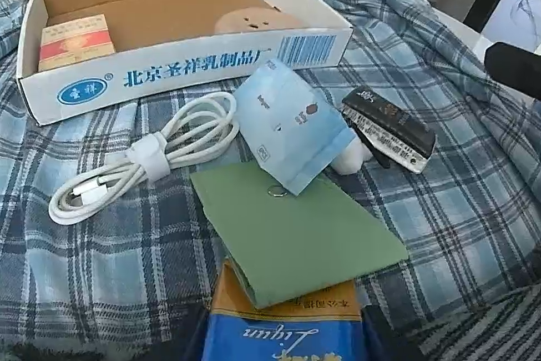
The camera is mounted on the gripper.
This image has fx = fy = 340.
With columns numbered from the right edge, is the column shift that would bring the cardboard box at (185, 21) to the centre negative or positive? negative
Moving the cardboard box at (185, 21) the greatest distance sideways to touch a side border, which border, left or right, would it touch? right
